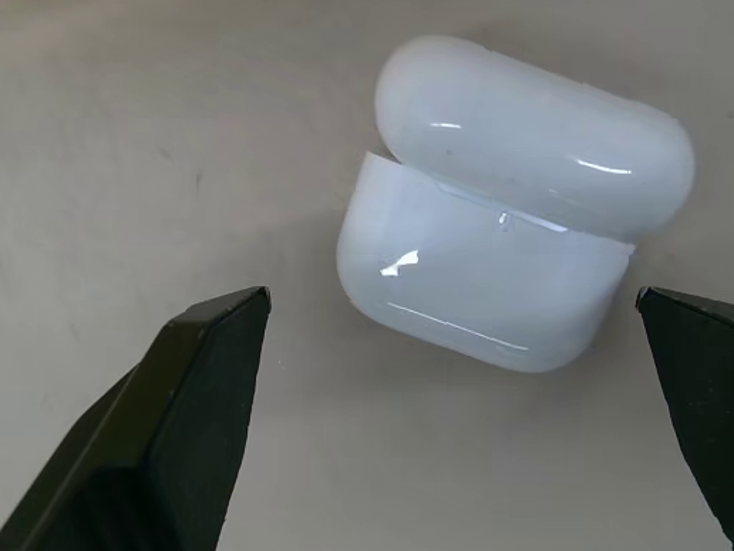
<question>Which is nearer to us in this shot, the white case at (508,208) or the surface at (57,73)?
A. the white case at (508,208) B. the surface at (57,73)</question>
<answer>A. the white case at (508,208)</answer>
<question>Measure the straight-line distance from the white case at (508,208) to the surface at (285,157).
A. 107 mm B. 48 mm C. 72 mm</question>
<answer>B. 48 mm</answer>
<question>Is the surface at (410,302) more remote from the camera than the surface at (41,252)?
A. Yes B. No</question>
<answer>B. No</answer>
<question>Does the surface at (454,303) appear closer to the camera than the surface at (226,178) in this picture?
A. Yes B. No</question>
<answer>A. Yes</answer>
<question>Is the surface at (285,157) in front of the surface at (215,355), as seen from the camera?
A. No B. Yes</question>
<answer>A. No</answer>
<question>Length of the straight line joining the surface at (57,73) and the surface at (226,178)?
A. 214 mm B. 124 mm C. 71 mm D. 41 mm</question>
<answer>D. 41 mm</answer>
